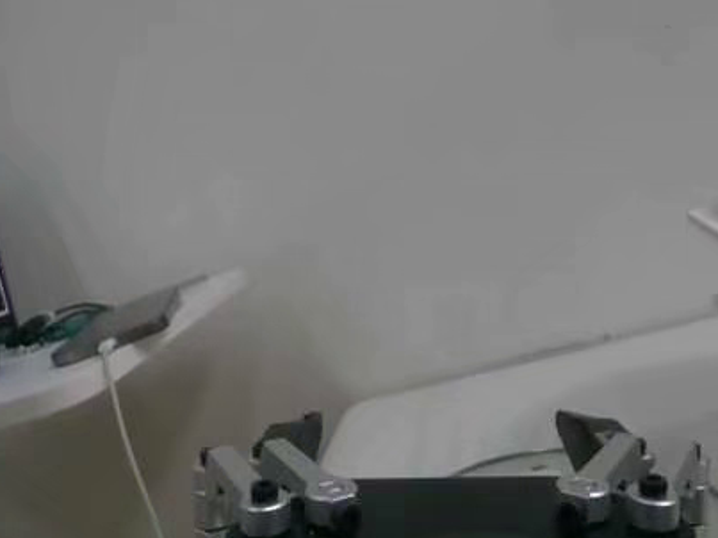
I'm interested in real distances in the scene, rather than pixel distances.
[request] Tell me how far it is between point <421, 236> and point <148, 423>. Round it.
[reply] 48 centimetres.
[request] how far apart point <79, 138> and point <585, 396>
Round it.
[reply] 68 centimetres.
[request] Given point <442, 89> and point <148, 423>, return the one farther from the camera.
[reply] Point <148, 423>.
[request] Which of point <378, 465> and point <63, 259> is at the front, depth-wise?
[reply] Point <378, 465>.
[request] Which is further into the scene, point <585, 396> or point <79, 138>?
[reply] Point <79, 138>.
[request] How much distance separates the camera from point <421, 236>? Round it.
[reply] 70 centimetres.
[request] How far is it from point <442, 89> over to point <378, 465>? Round it.
[reply] 41 centimetres.
